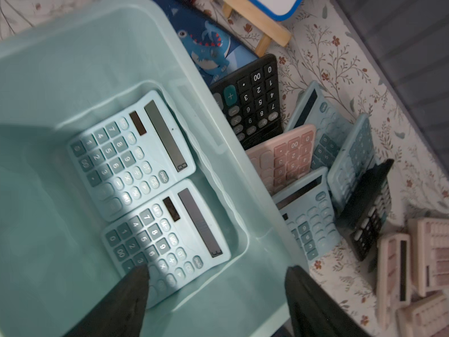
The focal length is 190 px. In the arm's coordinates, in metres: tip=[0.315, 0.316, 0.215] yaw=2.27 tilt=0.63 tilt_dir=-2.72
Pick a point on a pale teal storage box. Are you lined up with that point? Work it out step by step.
Pale teal storage box: at (43, 84)
Spot straight below the gripper: (195, 224)
Offset right in the picture ≈ -0.149 m
Offset up in the picture ≈ 0.129 m
Picture right, in the arm's axes = (cos(yaw), sin(yaw)) = (cos(2.27), sin(2.27)) = (-0.644, 0.765)
Picture up, in the arm's axes = (-sin(yaw), cos(yaw)) = (-0.765, -0.644)
Move = offset right × picture right + offset up × picture up = -0.149 × (-0.644, 0.765) + 0.129 × (-0.765, -0.644) = (-0.003, -0.197) m
New position = tip + move = (0.315, 0.316) + (-0.003, -0.197) = (0.312, 0.119) m
Length of the move = √((-0.003)² + (-0.197)²) = 0.197 m
Lined up (within 0.02 m)? 0.197 ≥ 0.02, so no
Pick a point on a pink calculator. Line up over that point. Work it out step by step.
Pink calculator: at (281, 156)
Spot straight below the gripper: (195, 224)
Offset right in the picture ≈ 0.106 m
Offset up in the picture ≈ 0.084 m
Picture right, in the arm's axes = (cos(yaw), sin(yaw)) = (cos(2.27), sin(2.27)) = (-0.644, 0.765)
Picture up, in the arm's axes = (-sin(yaw), cos(yaw)) = (-0.765, -0.644)
Move = offset right × picture right + offset up × picture up = 0.106 × (-0.644, 0.765) + 0.084 × (-0.765, -0.644) = (-0.133, 0.027) m
New position = tip + move = (0.315, 0.316) + (-0.133, 0.027) = (0.182, 0.343) m
Length of the move = √((-0.133)² + 0.027²) = 0.136 m
Lined up already (within 0.02 m)? 0.136 ≥ 0.02, so no
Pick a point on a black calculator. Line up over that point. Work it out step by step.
Black calculator: at (245, 92)
Spot straight below the gripper: (195, 224)
Offset right in the picture ≈ 0.057 m
Offset up in the picture ≈ 0.160 m
Picture right, in the arm's axes = (cos(yaw), sin(yaw)) = (cos(2.27), sin(2.27)) = (-0.644, 0.765)
Picture up, in the arm's axes = (-sin(yaw), cos(yaw)) = (-0.765, -0.644)
Move = offset right × picture right + offset up × picture up = 0.057 × (-0.644, 0.765) + 0.160 × (-0.765, -0.644) = (-0.159, -0.059) m
New position = tip + move = (0.315, 0.316) + (-0.159, -0.059) = (0.156, 0.257) m
Length of the move = √((-0.159)² + (-0.059)²) = 0.170 m
Lined up already (within 0.02 m)? 0.170 ≥ 0.02, so no
